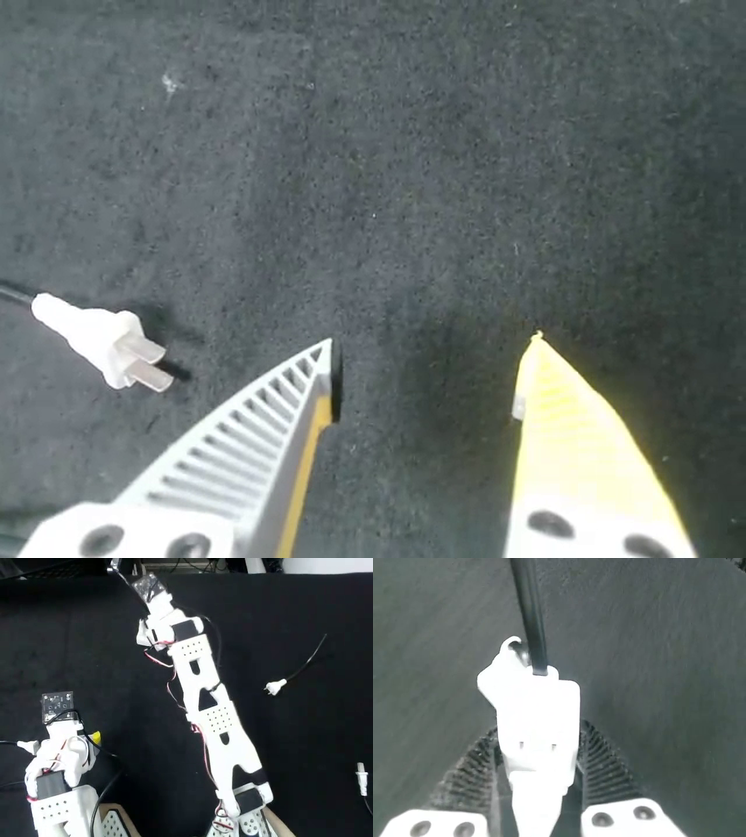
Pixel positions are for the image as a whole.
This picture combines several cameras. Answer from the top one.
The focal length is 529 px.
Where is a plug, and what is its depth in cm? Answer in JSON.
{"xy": [99, 346], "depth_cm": 15.8}
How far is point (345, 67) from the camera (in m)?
0.175
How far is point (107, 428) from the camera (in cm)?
16.8
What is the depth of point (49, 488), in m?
0.167
